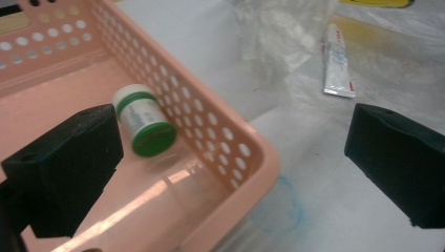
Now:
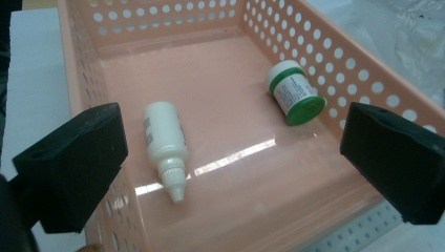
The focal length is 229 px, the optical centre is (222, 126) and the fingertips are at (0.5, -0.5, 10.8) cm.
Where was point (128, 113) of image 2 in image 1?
out of view
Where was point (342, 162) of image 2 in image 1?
[208, 185]
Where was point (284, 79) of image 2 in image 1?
[125, 108]
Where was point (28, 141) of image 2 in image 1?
out of view
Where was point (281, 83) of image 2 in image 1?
[123, 112]
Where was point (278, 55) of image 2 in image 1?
[136, 76]
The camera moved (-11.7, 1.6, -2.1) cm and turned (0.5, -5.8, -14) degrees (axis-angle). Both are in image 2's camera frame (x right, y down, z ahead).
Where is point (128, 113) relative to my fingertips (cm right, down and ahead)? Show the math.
Match in image 1: out of view, so can't triangulate
Depth ≈ 21.7 cm
Right of the camera = (x − centre x) × depth ÷ focal length = (128 − 222) × 21.7 ÷ 229 = -8.9 cm
Down from the camera = (y − centre y) × depth ÷ focal length = (113 − 126) × 21.7 ÷ 229 = -1.2 cm
From the fingertips = (right, down, depth) − fingertips = (-8.9, -1.2, 21.7) − (0.5, -0.5, 10.8) = (-9.4, -0.7, 10.9) cm
Would the fingertips close on that exact spot? no
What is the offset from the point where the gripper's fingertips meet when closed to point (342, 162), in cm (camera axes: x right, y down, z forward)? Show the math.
Match in image 1: (208, 185)
Lens distortion: small
With the camera's turn undone = (208, 185) rotated by (-0.5, 5.8, 14) degrees = (217, 185)
Shift in x = 217 − 342 = -125 px
Pixels from centre = 217 − 222 = -5 px
Depth = (focal length × move right − pixels from centre × move ahead) ÷ shift = (229 × (-11.7) − (-5) × (-2.1)) ÷ (-125) = (-2679.3 − 10.5) ÷ (-125) = -2689.8 ÷ (-125) = 21.5 cm
Right of the camera = (x − centre x) × depth ÷ focal length = (342 − 222) × 21.5 ÷ 229 = 11.3 cm
Down from the camera = (y − centre y) × depth ÷ focal length = (162 − 126) × 21.5 ÷ 229 = 3.4 cm
From the fingertips = (right, down, depth) − fingertips = (11.3, 3.4, 21.5) − (0.5, -0.5, 10.8) = (10.8, 3.9, 10.7) cm
Would the fingertips close on that exact spot? no
